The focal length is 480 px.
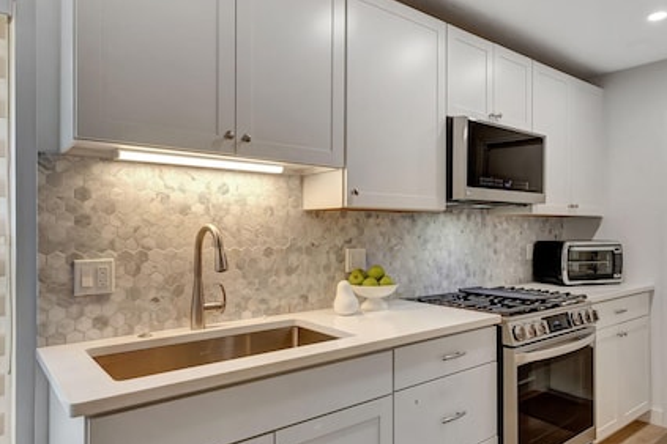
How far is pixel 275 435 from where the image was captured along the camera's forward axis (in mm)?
1363

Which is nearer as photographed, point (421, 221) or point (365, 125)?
point (365, 125)

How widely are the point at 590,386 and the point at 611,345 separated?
0.46 m

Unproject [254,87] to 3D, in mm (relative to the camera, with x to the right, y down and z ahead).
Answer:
(-262, -460, 1681)

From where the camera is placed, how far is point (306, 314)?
2.08 m

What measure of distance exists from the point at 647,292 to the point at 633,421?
0.86m

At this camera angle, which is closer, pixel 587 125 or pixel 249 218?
pixel 249 218

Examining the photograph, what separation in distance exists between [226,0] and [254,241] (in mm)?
889

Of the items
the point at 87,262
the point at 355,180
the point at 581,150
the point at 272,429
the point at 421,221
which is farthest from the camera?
the point at 581,150

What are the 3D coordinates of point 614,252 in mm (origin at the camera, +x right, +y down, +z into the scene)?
(1897, 208, 3057)

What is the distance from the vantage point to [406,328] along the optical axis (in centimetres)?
176

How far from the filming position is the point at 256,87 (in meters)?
1.68

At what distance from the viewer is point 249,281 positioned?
198cm

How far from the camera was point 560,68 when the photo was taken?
10.7 ft

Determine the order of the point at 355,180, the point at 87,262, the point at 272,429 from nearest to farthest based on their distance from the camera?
the point at 272,429, the point at 87,262, the point at 355,180

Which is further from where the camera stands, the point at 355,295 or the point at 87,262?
the point at 355,295

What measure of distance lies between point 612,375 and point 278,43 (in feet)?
8.51

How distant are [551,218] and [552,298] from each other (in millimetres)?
1258

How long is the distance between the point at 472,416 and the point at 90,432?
1382 mm

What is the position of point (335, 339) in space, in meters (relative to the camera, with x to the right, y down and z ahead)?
(0.01, 0.43, 1.75)

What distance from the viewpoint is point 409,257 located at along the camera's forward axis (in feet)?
8.30

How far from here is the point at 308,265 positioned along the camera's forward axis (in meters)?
2.15

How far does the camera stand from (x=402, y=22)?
2088 millimetres
